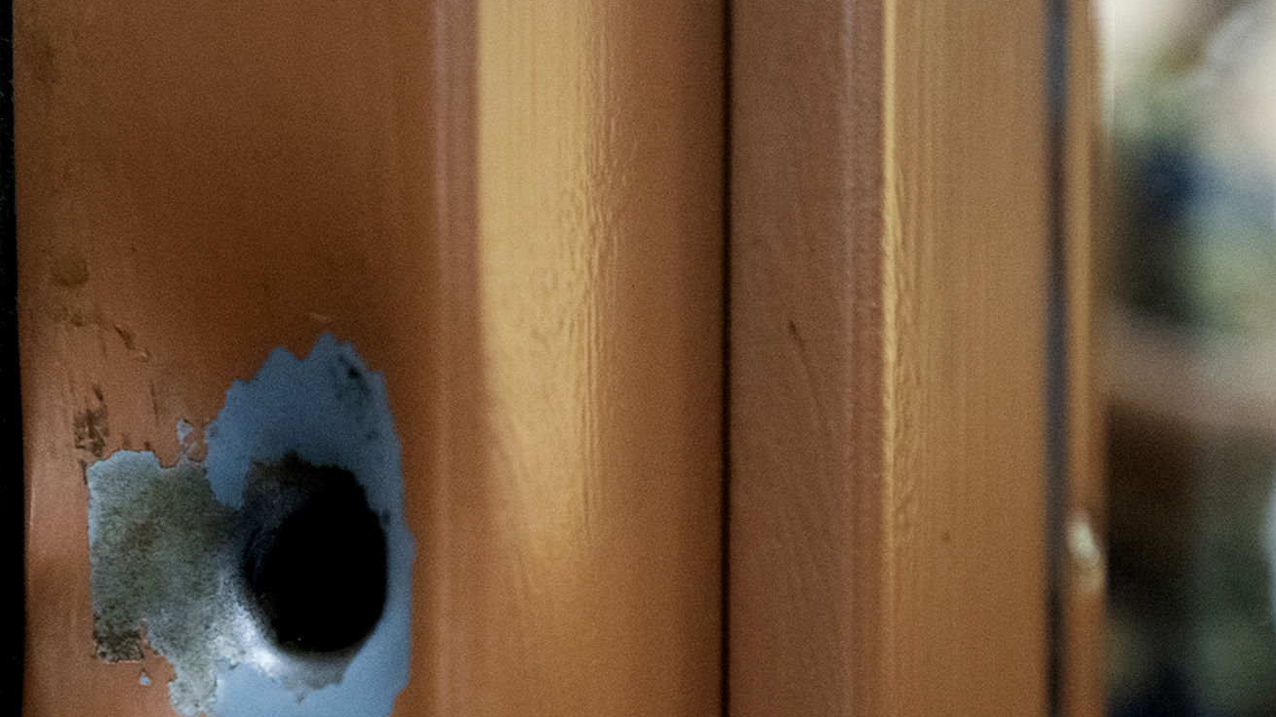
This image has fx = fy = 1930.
the bullet hole located at (314, 557) physical width ... 0.014 meters
camera range to the bullet hole located at (314, 557) ... 0.181 meters
